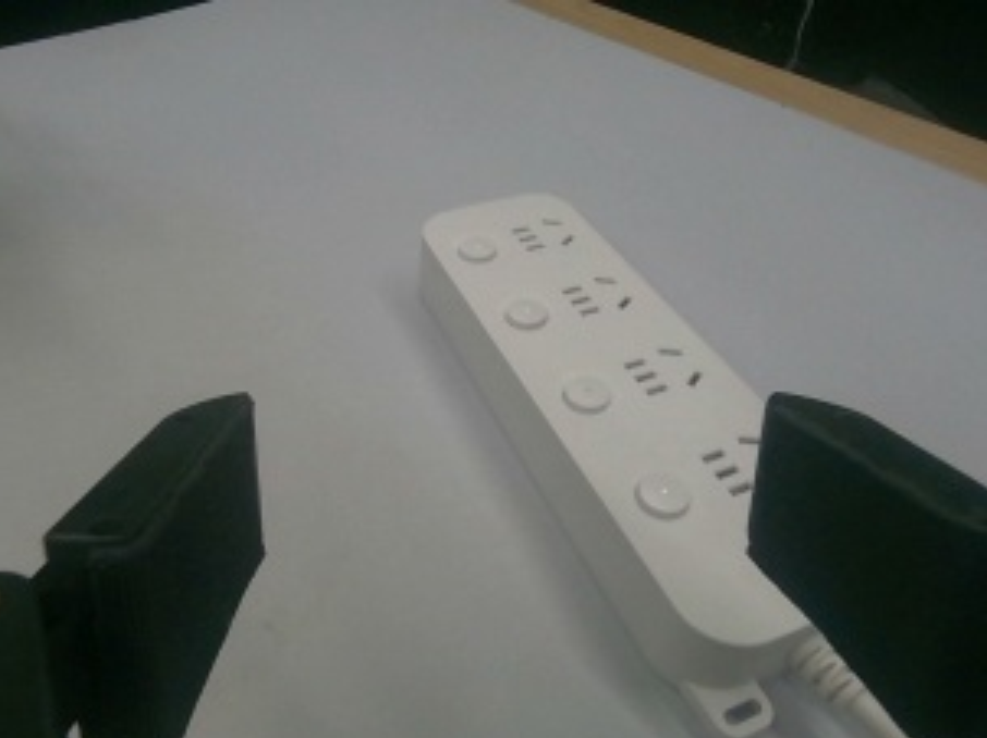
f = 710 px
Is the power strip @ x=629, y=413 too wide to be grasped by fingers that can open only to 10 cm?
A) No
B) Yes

A

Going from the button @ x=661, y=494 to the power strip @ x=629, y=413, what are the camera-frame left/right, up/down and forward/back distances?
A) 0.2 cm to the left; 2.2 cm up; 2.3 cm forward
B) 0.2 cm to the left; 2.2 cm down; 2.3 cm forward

A

